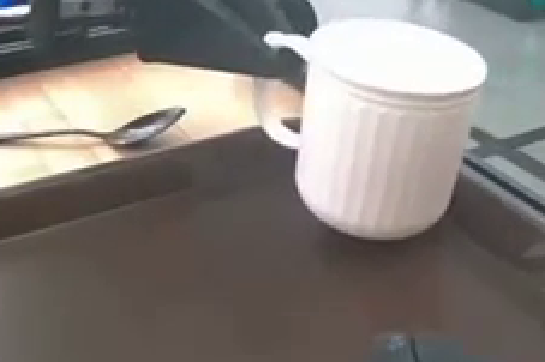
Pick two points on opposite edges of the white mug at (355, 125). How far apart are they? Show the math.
Actual span ≈ 11.1 cm
Opposite edges: (328, 223), (385, 20)
Apparent span = sqrt((385 - 328)^2 + (223 - 20)^2) = 211 px
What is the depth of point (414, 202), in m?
0.39
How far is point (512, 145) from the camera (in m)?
2.45
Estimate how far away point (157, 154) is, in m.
0.46
